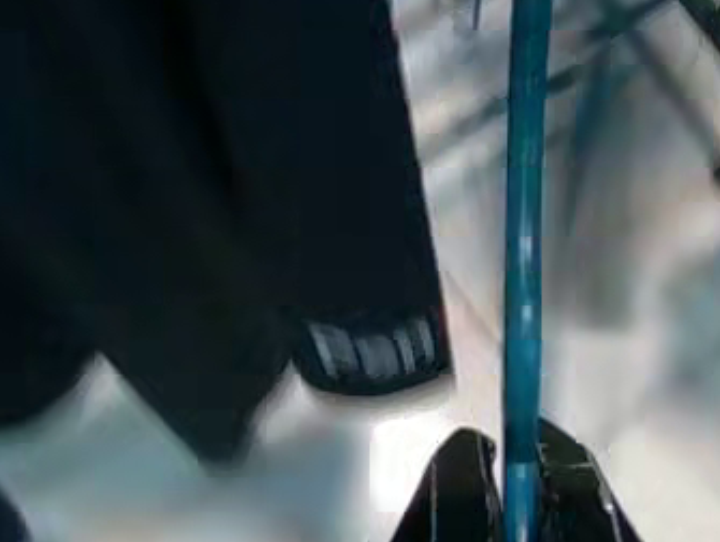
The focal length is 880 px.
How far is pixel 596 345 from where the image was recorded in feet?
2.52

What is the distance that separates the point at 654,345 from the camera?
2.499 ft

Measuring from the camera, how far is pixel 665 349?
75.9 centimetres

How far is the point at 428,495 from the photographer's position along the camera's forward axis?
0.09 m

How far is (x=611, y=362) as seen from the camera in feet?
2.48

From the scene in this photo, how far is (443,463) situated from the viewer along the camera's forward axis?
0.09 meters

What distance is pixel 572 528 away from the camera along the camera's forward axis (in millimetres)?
75

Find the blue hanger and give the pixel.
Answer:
(527,170)

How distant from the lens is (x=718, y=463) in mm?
712
